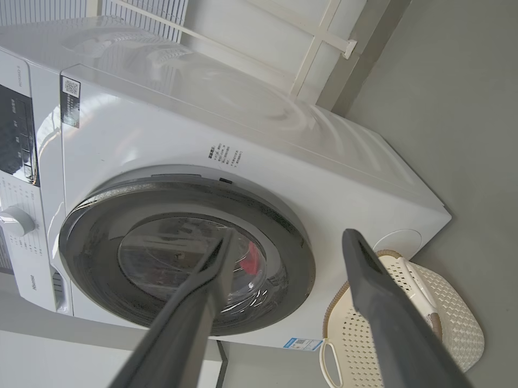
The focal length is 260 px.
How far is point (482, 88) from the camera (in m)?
0.540
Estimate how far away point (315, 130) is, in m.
0.557
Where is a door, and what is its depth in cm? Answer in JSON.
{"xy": [295, 258], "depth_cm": 47.4}
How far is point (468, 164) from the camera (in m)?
0.523
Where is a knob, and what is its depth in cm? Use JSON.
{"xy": [14, 221], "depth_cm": 44.7}
